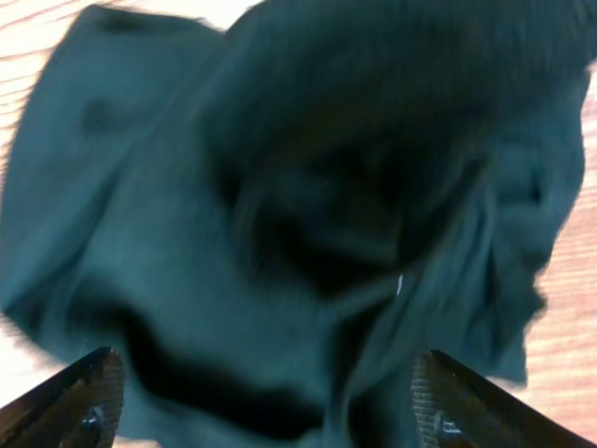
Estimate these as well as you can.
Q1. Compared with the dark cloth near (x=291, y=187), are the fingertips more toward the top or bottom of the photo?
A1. bottom

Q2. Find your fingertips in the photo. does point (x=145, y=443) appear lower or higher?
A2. lower

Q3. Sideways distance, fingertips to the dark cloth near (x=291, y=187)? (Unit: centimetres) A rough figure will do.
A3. right by 1 centimetre

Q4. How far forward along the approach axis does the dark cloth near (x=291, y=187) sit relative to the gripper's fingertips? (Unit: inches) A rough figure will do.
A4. 4 inches

